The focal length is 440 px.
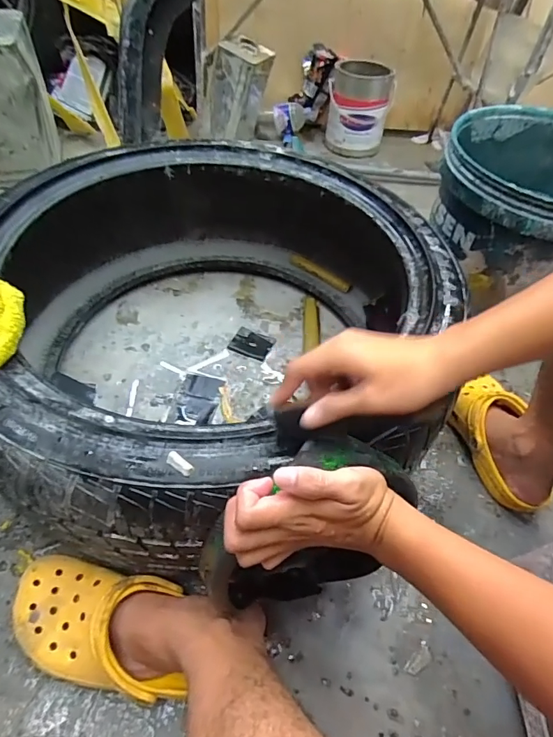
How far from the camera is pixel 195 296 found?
86.9 centimetres

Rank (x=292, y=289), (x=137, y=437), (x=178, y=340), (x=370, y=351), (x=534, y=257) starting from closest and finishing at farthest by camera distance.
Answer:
1. (x=370, y=351)
2. (x=137, y=437)
3. (x=534, y=257)
4. (x=178, y=340)
5. (x=292, y=289)

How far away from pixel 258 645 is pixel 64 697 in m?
0.23

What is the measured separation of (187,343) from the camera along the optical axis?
79.4cm

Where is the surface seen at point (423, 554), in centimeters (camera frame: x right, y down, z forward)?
(9.8, 12.3, 29.2)

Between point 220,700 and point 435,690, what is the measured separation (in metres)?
0.30

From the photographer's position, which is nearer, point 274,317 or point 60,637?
point 60,637

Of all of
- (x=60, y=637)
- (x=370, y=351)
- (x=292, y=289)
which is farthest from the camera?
(x=292, y=289)

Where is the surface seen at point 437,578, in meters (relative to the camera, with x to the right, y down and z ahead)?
(0.103, 0.134, 0.281)

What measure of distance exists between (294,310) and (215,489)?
55.4cm

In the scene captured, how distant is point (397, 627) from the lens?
1.727ft

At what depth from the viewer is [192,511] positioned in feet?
1.20

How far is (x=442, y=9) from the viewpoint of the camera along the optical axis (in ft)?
3.65

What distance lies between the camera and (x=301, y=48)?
124.0 centimetres

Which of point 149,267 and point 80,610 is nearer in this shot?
point 80,610

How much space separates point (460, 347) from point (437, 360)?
0.062ft

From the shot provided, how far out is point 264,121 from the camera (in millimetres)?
1313

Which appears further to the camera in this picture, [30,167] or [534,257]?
[30,167]

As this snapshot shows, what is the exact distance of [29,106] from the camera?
965 millimetres

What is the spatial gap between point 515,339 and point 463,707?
1.428ft

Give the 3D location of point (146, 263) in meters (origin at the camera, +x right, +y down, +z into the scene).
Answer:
(-0.258, -0.209, 0.872)

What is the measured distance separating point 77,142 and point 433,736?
1512 mm

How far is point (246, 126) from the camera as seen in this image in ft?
4.36
